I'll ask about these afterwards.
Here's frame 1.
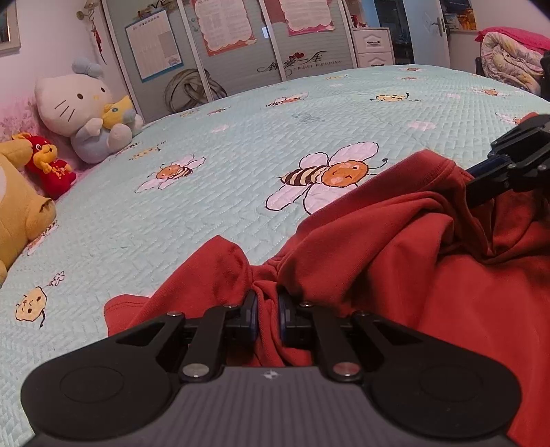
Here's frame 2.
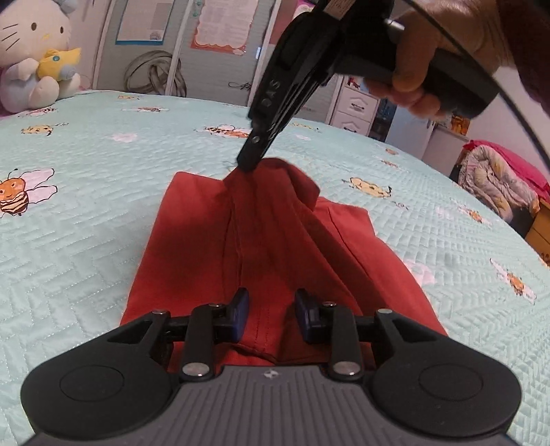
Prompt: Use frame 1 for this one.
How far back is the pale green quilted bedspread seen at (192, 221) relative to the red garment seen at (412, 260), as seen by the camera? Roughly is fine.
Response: 20 cm

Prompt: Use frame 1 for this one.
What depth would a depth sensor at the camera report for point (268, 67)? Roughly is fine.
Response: 191 cm

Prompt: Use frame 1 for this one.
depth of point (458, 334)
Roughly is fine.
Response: 11 cm

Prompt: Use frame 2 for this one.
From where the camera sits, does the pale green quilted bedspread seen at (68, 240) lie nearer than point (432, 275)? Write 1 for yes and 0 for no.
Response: 1

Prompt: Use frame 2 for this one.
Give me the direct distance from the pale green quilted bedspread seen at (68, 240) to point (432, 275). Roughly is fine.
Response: 37 cm

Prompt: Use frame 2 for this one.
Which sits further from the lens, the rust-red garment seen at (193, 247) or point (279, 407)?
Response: the rust-red garment seen at (193, 247)

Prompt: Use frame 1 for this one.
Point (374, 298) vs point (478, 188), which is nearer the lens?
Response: point (374, 298)

